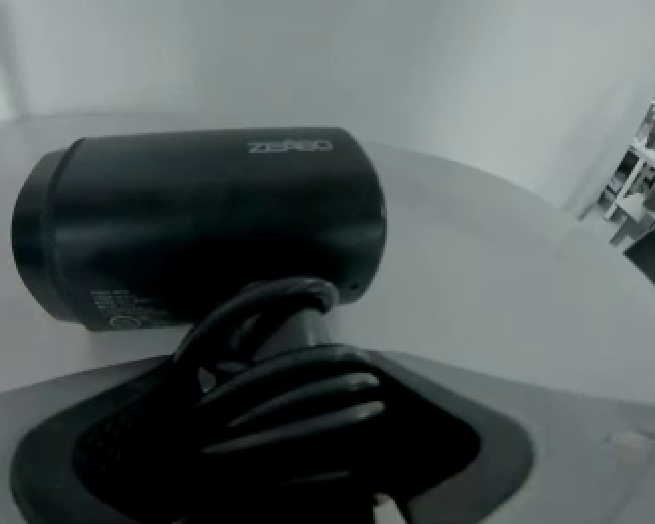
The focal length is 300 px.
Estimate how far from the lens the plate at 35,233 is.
I don't see a plate.

Please compare the point at 198,99 and the point at 406,89 and say which is nearer to the camera.
The nearer one is the point at 198,99.

I'd like to know the distance between the point at 206,33 and the point at 430,109.
Estimated: 13.5 inches.

Point to the hair dryer, then give the depth in inches.
196,226, 3.8 inches

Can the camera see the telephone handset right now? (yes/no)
no

